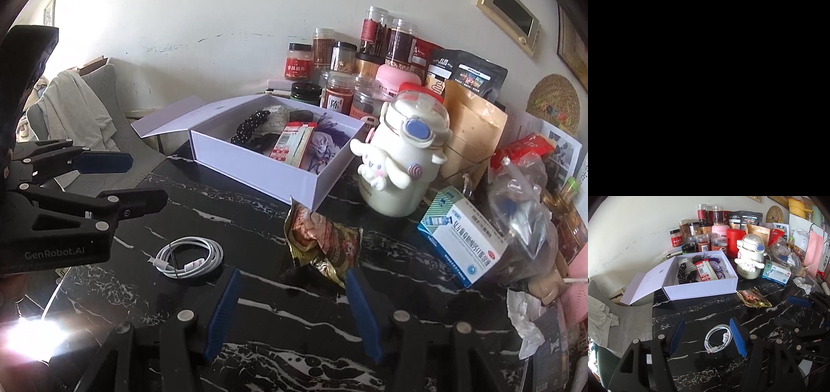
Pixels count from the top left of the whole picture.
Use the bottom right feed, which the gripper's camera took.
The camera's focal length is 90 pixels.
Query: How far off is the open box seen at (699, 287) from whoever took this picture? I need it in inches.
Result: 10.6 in.
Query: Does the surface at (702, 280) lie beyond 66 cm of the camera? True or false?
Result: False.
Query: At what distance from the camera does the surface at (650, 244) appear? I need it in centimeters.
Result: 46.3 cm.
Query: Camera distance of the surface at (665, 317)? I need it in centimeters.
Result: 25.4 cm.
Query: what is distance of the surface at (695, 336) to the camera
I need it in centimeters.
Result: 21.1 cm.
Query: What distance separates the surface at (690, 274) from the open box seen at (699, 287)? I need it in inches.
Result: 4.4 in.
